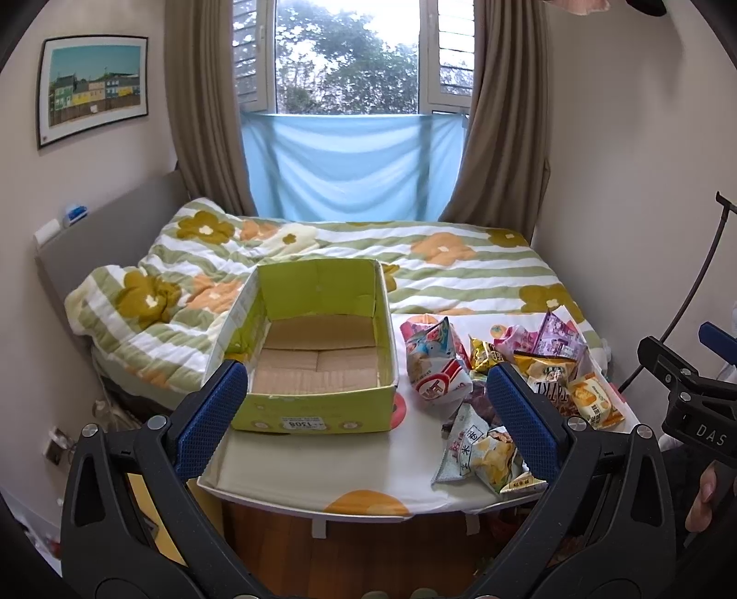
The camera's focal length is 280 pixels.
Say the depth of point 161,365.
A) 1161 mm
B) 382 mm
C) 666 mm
C
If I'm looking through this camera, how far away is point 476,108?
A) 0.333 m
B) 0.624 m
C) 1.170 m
C
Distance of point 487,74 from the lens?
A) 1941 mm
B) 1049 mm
B
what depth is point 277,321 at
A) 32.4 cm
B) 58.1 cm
B
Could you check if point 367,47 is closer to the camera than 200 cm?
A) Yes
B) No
A
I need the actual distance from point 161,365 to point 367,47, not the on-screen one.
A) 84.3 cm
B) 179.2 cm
B
